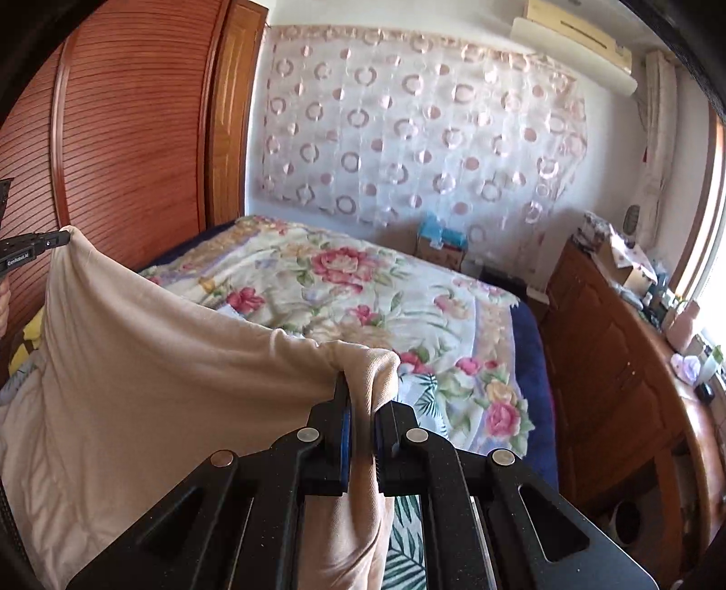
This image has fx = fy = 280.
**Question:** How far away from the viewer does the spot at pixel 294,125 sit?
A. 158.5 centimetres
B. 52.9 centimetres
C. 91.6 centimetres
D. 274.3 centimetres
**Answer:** A.

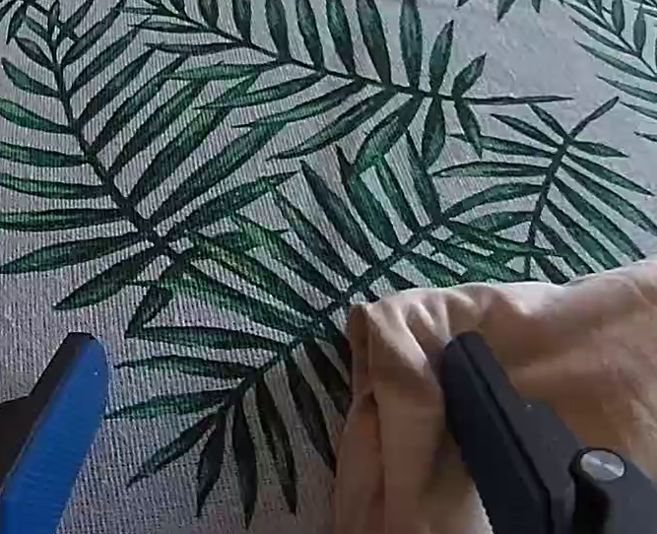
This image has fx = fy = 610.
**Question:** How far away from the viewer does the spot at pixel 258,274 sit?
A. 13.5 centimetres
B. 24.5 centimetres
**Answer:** A.

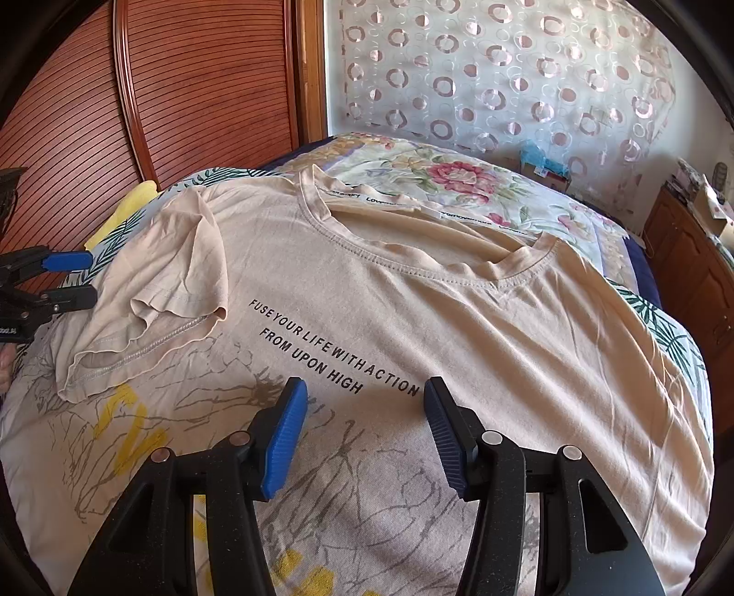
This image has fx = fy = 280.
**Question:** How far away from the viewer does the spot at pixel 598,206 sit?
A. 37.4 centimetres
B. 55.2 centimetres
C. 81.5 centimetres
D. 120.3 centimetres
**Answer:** D.

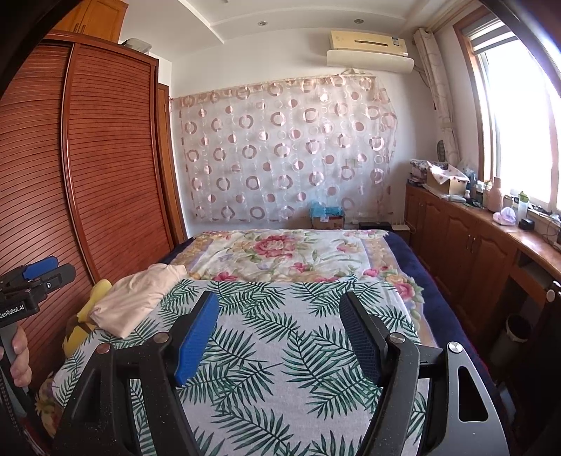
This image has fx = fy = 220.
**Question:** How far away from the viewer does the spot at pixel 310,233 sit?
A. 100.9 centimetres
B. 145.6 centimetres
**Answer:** B.

